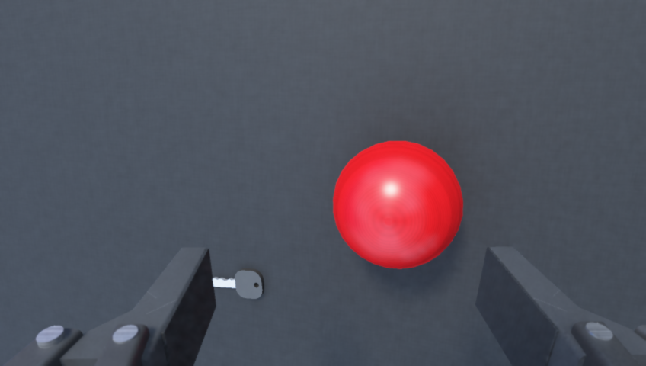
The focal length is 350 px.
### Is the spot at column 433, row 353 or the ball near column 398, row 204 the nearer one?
The ball near column 398, row 204.

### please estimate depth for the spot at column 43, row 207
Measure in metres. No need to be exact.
0.31 m.

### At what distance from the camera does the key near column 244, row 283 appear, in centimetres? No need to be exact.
26 cm.

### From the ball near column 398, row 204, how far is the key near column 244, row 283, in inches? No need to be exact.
6 in.

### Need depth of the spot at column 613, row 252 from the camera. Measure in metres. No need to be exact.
0.19 m.

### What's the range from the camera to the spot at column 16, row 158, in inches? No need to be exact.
12 in.

